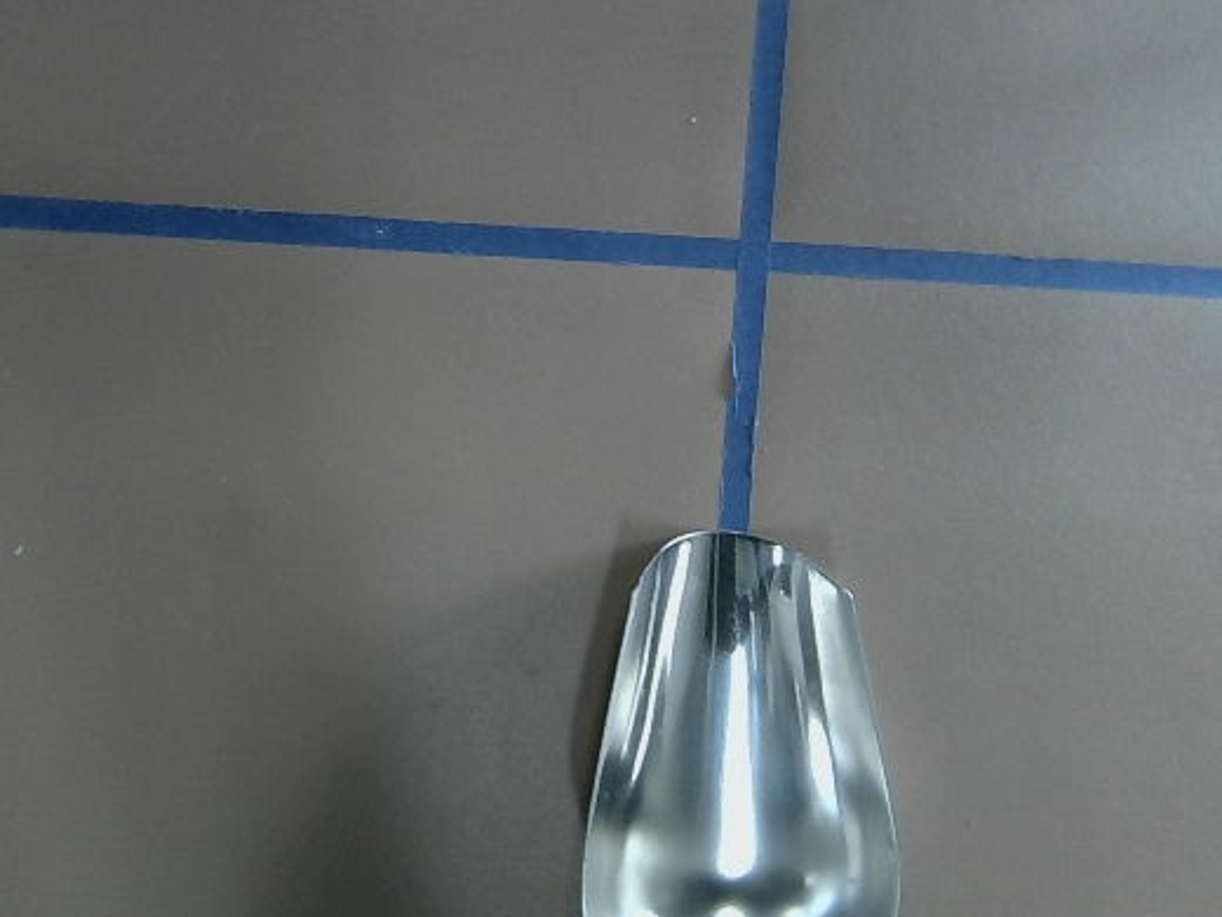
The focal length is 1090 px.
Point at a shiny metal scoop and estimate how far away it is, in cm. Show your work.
Position in the image: (741, 798)
Opposite edges: (605, 732), (875, 732)
Size in the image = 875 - 605 = 270 px
Physical size ≈ 8.6 cm
Depth = focal length * physical size / size in the image = 1090 * 8.6 / 270 = 34.7 cm
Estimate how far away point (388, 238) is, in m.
0.340
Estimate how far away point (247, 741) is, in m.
0.348
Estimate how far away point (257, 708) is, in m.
0.347
